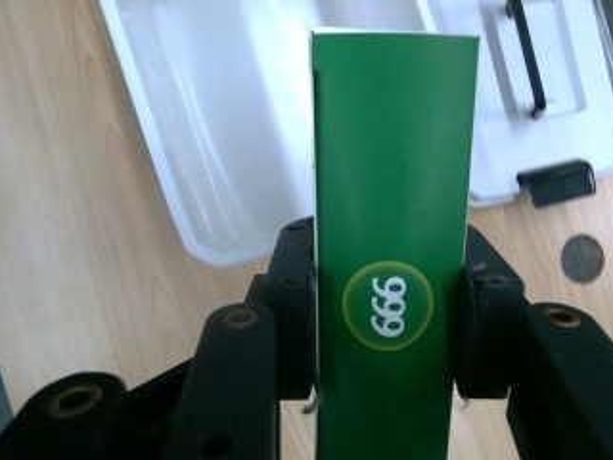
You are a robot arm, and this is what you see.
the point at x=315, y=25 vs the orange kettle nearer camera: not in frame
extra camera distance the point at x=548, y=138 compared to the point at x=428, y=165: 28cm
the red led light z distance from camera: no red led light visible
